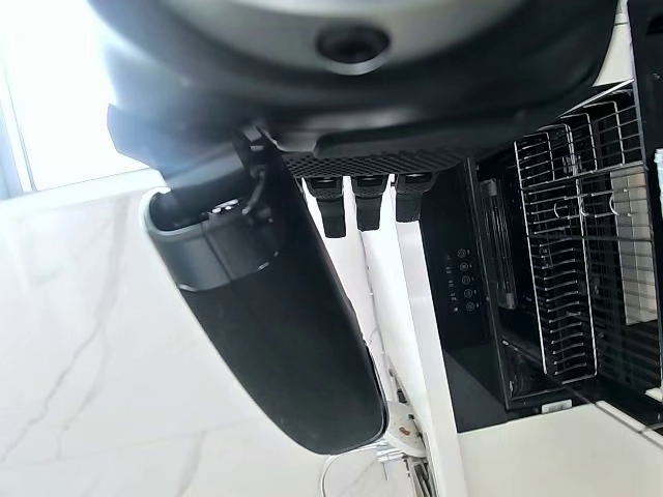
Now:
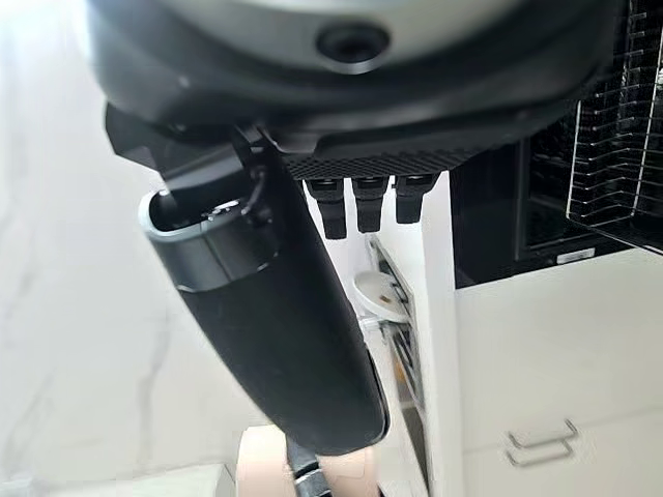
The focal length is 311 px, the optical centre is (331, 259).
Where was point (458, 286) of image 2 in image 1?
[459, 429]
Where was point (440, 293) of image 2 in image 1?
[443, 438]
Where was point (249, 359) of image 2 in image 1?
on the gripper
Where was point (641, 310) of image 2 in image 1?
[628, 456]
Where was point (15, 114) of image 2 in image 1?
[107, 258]
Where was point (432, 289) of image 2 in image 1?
[436, 434]
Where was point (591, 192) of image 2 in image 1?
[558, 354]
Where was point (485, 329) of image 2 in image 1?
[488, 472]
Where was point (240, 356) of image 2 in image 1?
on the gripper
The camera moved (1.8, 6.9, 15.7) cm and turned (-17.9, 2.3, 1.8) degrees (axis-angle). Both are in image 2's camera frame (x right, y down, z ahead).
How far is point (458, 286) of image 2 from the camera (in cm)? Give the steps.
In image 1: (459, 429)
Lens distortion: small
Without the rotation = (459, 429) rotated by (17.9, -2.3, -1.8) degrees = (435, 313)
Parallax in y = 313 - 286 = 27 px
Pixels from centre = 313 - 259 = 54 px
Depth = (focal length · move down - pixels from centre · move ahead) / parallax = (311 · 6.9 - 54 · 15.7) / 27 = (2145.9 - 847.8) / 27 = 1298.1 / 27 = 48.1 cm
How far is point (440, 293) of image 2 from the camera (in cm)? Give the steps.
In image 1: (443, 438)
Lens distortion: small
Without the rotation = (443, 438) rotated by (17.9, -2.3, -1.8) degrees = (421, 321)
Parallax in y = 321 - 293 = 28 px
Pixels from centre = 321 - 259 = 62 px
Depth = (focal length · move down - pixels from centre · move ahead) / parallax = (311 · 6.9 - 62 · 15.7) / 28 = (2145.9 - 973.4) / 28 = 1172.5 / 28 = 41.9 cm
